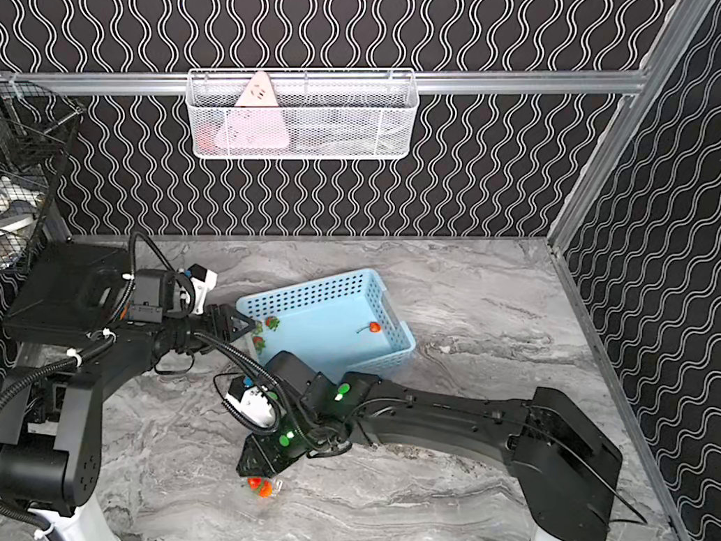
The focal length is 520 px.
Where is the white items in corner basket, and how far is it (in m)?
(10, 209), 0.882 m
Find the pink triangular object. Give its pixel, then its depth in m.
(255, 121), 0.874 m
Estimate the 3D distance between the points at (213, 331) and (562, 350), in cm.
70.1
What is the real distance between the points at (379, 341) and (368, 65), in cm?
52.2
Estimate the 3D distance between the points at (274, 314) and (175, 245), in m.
0.317
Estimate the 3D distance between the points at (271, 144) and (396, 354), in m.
0.432
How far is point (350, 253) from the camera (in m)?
1.204
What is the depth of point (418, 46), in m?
0.931
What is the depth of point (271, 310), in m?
1.061
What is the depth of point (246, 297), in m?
1.016
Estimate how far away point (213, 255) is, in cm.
120.3
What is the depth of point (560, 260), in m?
1.262
